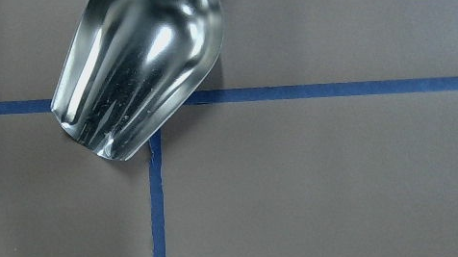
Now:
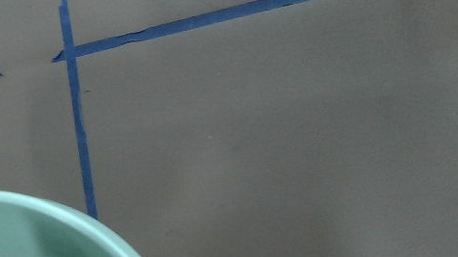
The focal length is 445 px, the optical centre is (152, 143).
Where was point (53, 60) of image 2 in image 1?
out of view
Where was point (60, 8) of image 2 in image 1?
out of view
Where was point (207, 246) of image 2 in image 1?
out of view
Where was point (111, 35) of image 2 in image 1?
out of view
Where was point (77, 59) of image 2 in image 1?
out of view
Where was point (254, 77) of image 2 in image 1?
out of view
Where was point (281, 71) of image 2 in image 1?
out of view
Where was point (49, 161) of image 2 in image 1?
out of view
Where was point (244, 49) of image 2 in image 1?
out of view
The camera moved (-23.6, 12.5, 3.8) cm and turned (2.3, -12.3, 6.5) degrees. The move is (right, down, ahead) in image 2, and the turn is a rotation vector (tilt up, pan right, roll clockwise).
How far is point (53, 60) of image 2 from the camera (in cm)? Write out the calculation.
Match in image 1: out of view, so can't triangulate
Estimated depth: about 41.0 cm
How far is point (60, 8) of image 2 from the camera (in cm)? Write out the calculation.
Match in image 1: out of view, so can't triangulate
Estimated depth: about 40.9 cm
